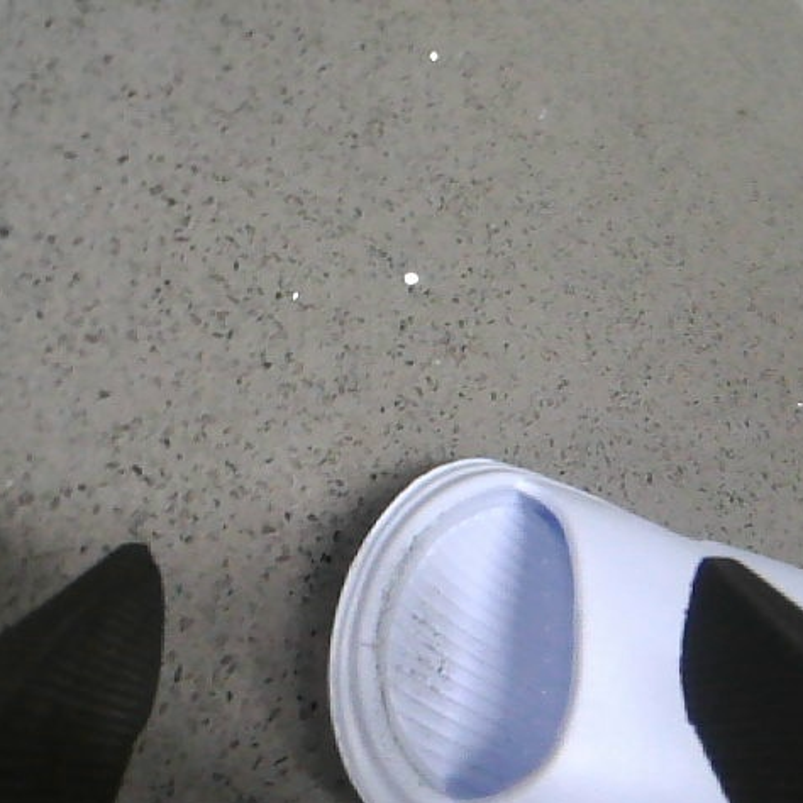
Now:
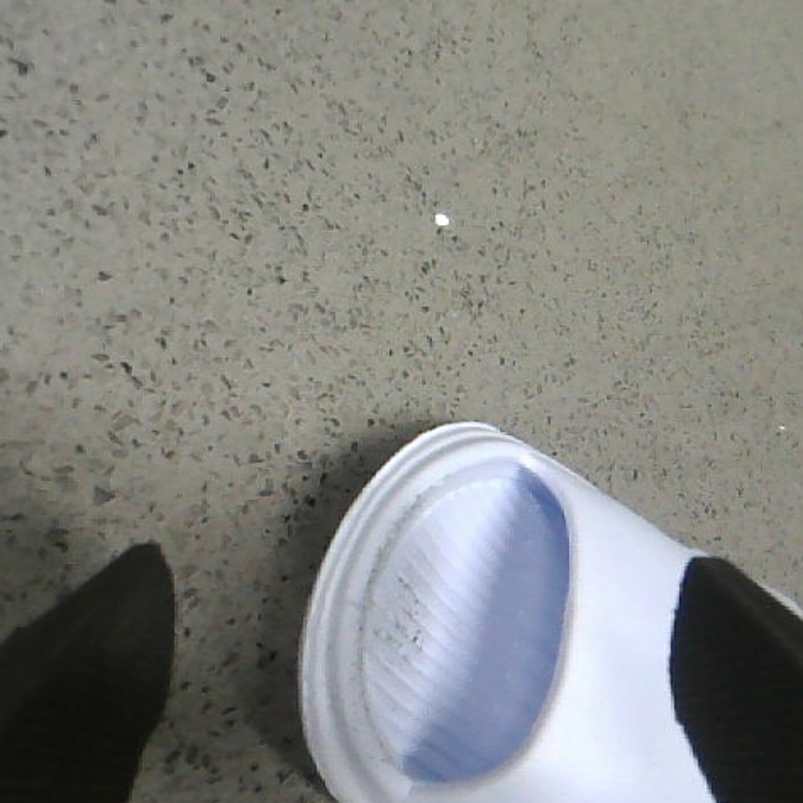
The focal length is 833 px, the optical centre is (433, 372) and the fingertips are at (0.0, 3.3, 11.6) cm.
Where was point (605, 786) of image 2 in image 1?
[635, 782]
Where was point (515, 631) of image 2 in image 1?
[544, 647]
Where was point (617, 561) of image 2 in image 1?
[624, 568]
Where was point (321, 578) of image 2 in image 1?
[335, 627]
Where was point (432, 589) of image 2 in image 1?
[451, 620]
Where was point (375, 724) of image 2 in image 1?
[408, 752]
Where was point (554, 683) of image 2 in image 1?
[573, 690]
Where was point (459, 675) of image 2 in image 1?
[493, 696]
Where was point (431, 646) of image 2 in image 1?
[458, 673]
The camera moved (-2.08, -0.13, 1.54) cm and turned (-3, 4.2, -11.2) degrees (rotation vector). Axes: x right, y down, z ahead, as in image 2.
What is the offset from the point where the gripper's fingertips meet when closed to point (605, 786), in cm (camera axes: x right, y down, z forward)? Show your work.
In image 1: (635, 782)
Lens distortion: small
Corrected for the turn = (635, 782) rotated by (3, -4.2, 11.2) degrees = (492, 749)
Disparity in x = 492 - 605 = -113 px
Pixels from centre = 492 - 433 = 59 px
Depth = (focal length * move right - pixels from centre * move ahead) / disparity = (833 * (-2.08) - 59 * 1.54) / (-113) = (-1732.64 - 90.86) / (-113) = -1823.5 / (-113) = 16.1 cm
Right of the camera = (x - centre x) * depth / focal length = (605 - 433) * 16.1 / 833 = 3.3 cm
Down from the camera = (y - centre y) * depth / focal length = (786 - 372) * 16.1 / 833 = 8.0 cm
Offset = (right, down, depth) - fingertips = (3.3, 8.0, 16.1) - (0.0, 3.3, 11.6) = (3.3, 4.7, 4.5) cm
Between the fingers? no
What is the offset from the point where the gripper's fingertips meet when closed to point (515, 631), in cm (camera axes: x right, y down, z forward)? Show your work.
In image 1: (544, 647)
Lens distortion: small
Corrected for the turn = (544, 647) rotated by (3, -4.2, 11.2) degrees = (431, 608)
Disparity in x = 431 - 515 = -84 px
Pixels from centre = 431 - 433 = -2 px
Depth = (focal length * move right - pixels from centre * move ahead) / disparity = (833 * (-2.08) - (-2) * 1.54) / (-84) = (-1732.64 - (-3.08)) / (-84) = -1729.56 / (-84) = 20.6 cm
Right of the camera = (x - centre x) * depth / focal length = (515 - 433) * 20.6 / 833 = 2.0 cm
Down from the camera = (y - centre y) * depth / focal length = (631 - 372) * 20.6 / 833 = 6.4 cm
Offset = (right, down, depth) - fingertips = (2.0, 6.4, 20.6) - (0.0, 3.3, 11.6) = (2.0, 3.1, 9.0) cm
Between the fingers? no
